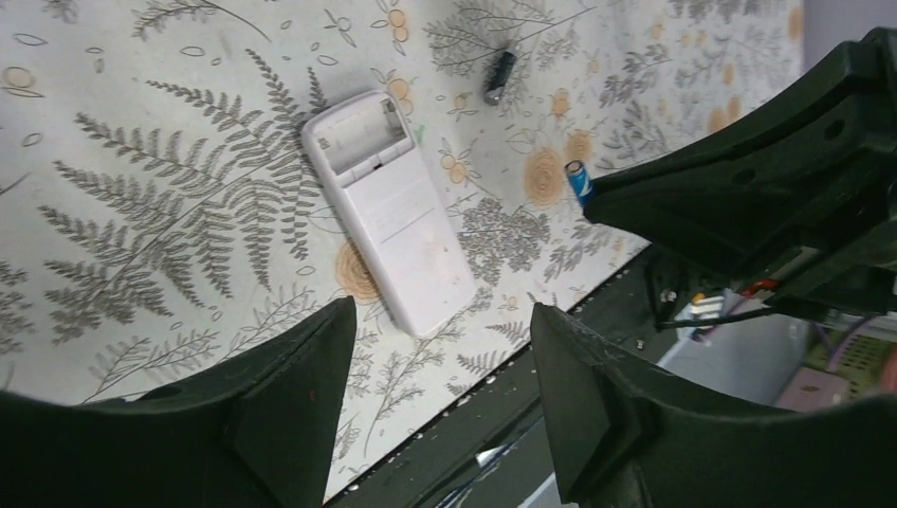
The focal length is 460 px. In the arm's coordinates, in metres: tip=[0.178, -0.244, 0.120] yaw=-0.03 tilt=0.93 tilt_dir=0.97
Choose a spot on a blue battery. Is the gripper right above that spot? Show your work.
Blue battery: at (578, 175)
Where the gripper would land: (320, 270)
Offset right in the picture ≈ 0.105 m
Offset up in the picture ≈ 0.050 m
Picture right, in the arm's axes = (cos(yaw), sin(yaw)) = (cos(-0.03), sin(-0.03)) = (1.000, -0.030)
Picture up, in the arm's axes = (-sin(yaw), cos(yaw)) = (0.030, 1.000)
Move = offset right * picture right + offset up * picture up = 0.105 * (1.000, -0.030) + 0.050 * (0.030, 1.000) = (0.106, 0.047) m
Goal = tip + move = (0.178, -0.244) + (0.106, 0.047) = (0.284, -0.197) m
Length of the move = sqrt(0.106^2 + 0.047^2) = 0.116 m
Lined up (within 0.02 m)? 0.116 >= 0.02, so no
